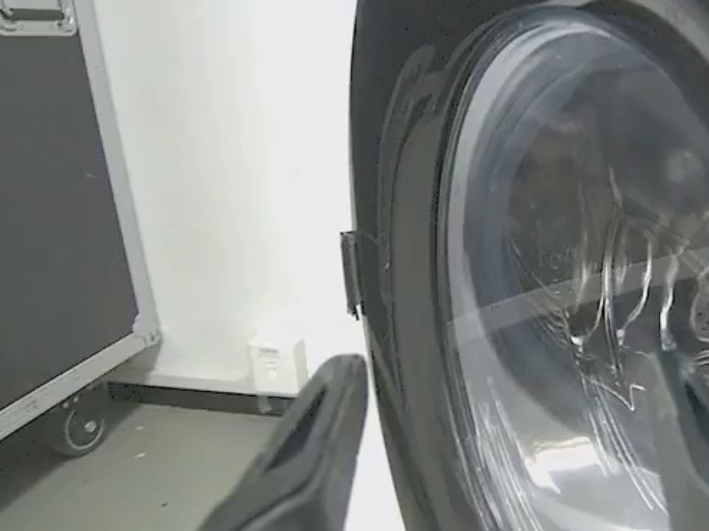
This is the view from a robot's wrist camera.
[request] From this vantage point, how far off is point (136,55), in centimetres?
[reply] 124.0 cm
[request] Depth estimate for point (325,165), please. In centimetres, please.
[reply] 51.7 cm
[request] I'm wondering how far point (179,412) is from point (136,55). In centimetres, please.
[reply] 63.2 cm
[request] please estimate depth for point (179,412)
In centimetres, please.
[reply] 140.6 cm
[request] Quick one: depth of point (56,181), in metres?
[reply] 1.171 m
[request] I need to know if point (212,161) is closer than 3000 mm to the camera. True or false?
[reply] true
